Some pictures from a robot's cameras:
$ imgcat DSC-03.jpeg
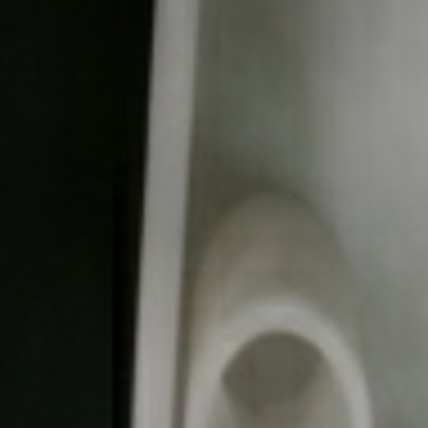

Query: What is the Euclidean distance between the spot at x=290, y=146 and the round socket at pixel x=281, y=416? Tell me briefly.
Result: My estimate is 1.3 inches.
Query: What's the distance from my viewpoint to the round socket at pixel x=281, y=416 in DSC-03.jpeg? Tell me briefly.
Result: The round socket at pixel x=281, y=416 in DSC-03.jpeg sits about 6.0 inches away.
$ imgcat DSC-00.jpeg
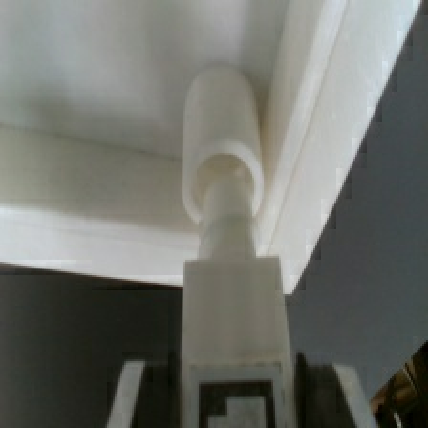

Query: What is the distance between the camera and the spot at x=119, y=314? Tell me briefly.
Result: The camera is 8.9 inches from the spot at x=119, y=314.
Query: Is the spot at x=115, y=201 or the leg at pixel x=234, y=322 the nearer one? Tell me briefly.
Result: It looks like the leg at pixel x=234, y=322 is nearer.
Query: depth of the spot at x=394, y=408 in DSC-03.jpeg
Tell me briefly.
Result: 6.1 inches from the camera.
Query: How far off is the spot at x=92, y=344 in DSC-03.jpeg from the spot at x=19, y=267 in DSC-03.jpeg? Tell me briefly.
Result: 0.7 inches or so.
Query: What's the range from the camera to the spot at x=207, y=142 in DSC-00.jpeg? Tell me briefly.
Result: About 4.3 inches.
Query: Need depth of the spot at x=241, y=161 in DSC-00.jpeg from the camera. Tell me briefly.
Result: Maybe 4.3 inches.
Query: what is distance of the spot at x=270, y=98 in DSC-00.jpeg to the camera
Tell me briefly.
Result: I'd say 5.0 inches.
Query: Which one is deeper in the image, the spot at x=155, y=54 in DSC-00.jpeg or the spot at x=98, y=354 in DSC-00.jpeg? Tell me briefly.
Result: The spot at x=98, y=354 in DSC-00.jpeg is more distant.
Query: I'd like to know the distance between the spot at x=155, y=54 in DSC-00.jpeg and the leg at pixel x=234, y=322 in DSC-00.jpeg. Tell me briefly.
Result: Somewhere around 2.9 inches.
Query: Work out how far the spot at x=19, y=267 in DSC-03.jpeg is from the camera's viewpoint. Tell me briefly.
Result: 6.1 inches, roughly.
